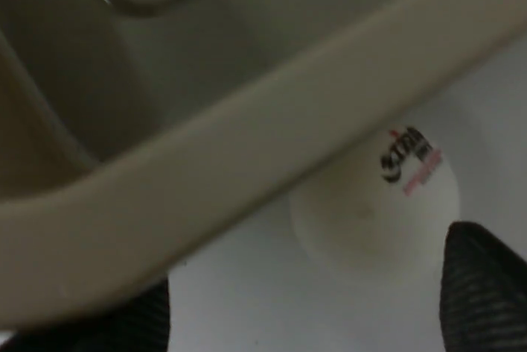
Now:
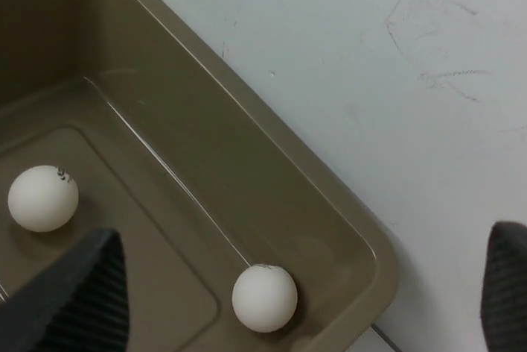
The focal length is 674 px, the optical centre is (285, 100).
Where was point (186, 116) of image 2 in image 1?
out of view
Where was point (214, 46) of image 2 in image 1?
out of view
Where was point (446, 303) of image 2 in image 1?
out of view
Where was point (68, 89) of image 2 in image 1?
out of view
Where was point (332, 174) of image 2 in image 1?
out of view
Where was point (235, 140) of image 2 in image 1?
out of view
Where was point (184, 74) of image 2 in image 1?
out of view
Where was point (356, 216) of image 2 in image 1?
out of view
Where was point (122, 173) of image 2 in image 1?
out of view
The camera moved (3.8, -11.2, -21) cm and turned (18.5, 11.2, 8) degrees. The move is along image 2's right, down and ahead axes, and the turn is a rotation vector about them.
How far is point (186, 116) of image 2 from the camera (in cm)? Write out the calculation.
Match in image 1: out of view, so can't triangulate
Estimated depth ≈ 46.9 cm
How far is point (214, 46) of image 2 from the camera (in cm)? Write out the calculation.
Match in image 1: out of view, so can't triangulate
Estimated depth ≈ 45.7 cm
